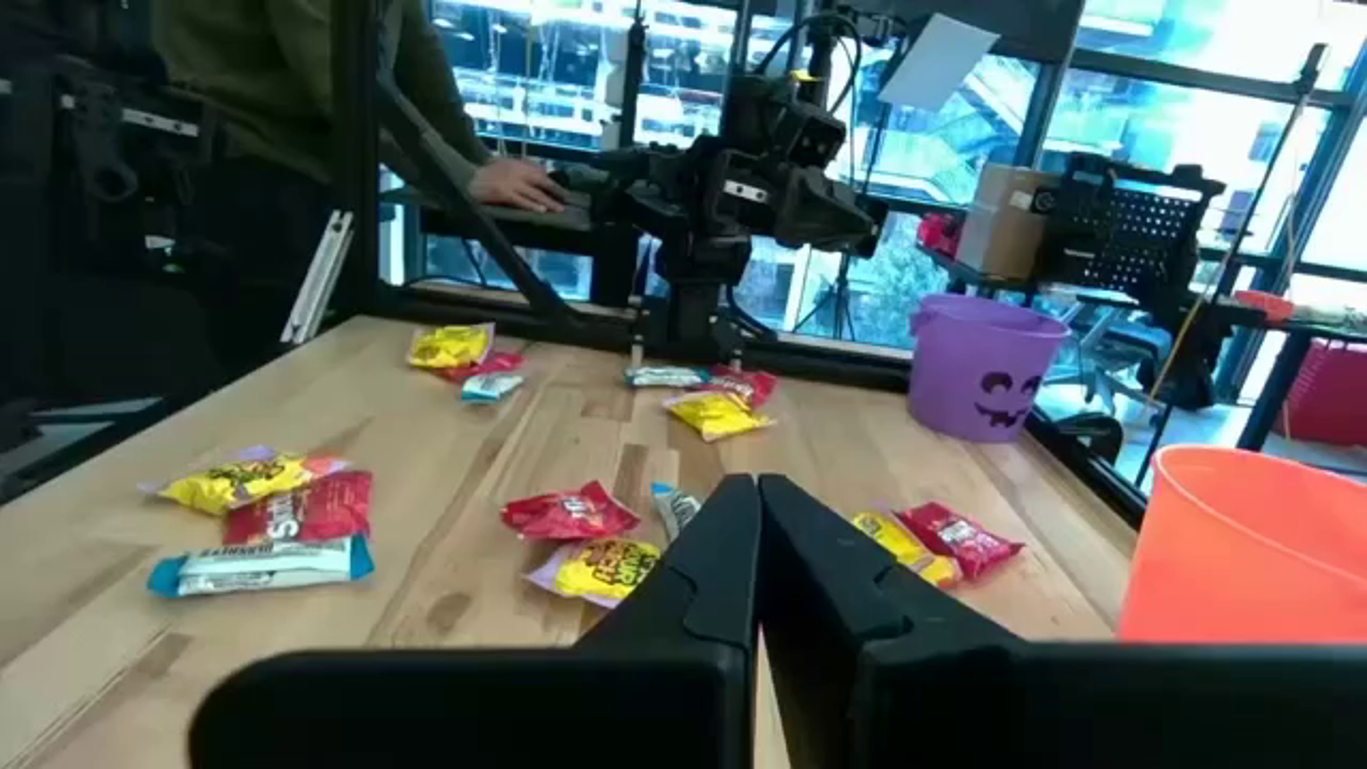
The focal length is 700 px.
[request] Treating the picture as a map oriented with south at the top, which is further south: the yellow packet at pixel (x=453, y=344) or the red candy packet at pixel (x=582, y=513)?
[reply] the yellow packet
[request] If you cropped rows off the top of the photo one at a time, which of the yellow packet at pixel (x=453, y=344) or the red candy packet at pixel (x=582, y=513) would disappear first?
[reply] the yellow packet
